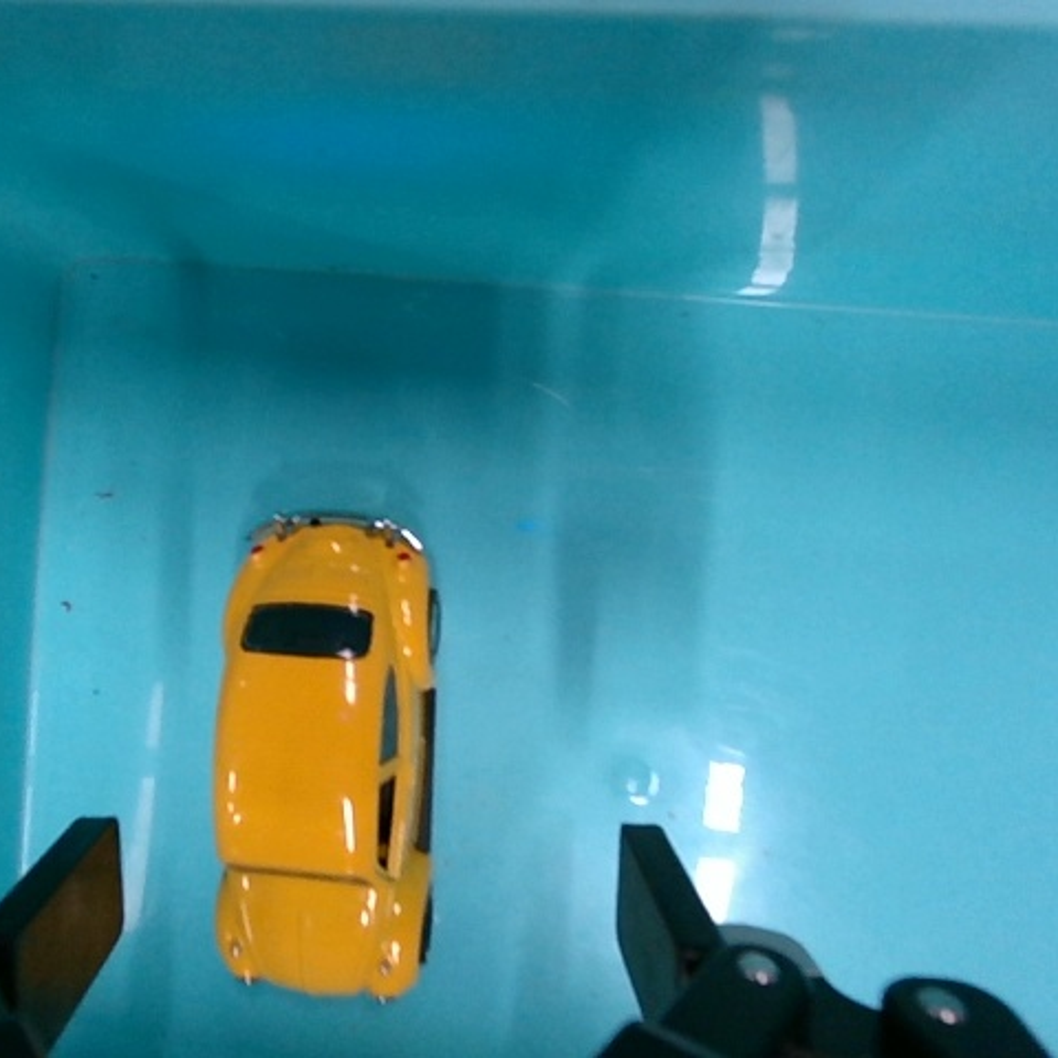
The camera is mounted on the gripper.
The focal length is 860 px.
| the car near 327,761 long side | 9.8 cm. |
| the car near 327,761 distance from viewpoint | 16.2 cm. |
